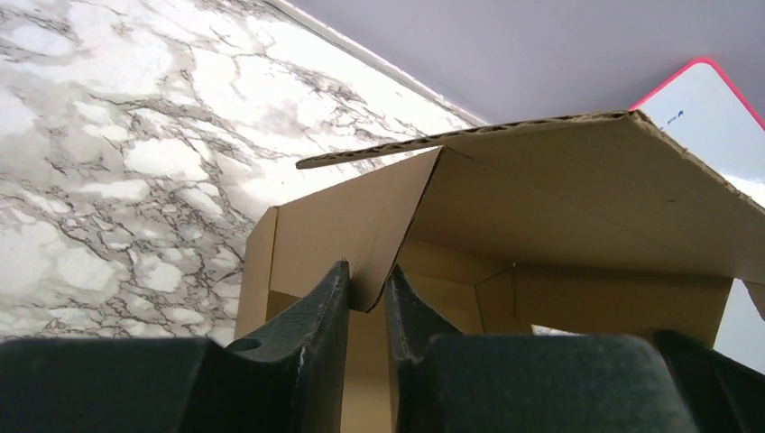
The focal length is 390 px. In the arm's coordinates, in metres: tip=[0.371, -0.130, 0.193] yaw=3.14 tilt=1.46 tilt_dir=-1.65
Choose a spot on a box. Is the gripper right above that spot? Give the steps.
Box: pixel (556, 223)
Going straight down, the gripper lands at: (367, 270)
Offset right in the picture ≈ 0.105 m
Offset up in the picture ≈ 0.045 m
Picture right, in the arm's axes = (cos(yaw), sin(yaw)) = (cos(3.14), sin(3.14)) = (-1.000, 0.002)
Picture up, in the arm's axes = (-sin(yaw), cos(yaw)) = (-0.002, -1.000)
Move = offset right * picture right + offset up * picture up = 0.105 * (-1.000, 0.002) + 0.045 * (-0.002, -1.000) = (-0.105, -0.045) m
New position = tip + move = (0.371, -0.130) + (-0.105, -0.045) = (0.266, -0.175) m
Distance to move = sqrt((-0.105)^2 + (-0.045)^2) = 0.114 m
Lined up (within 0.02 m)? 0.114 >= 0.02, so no
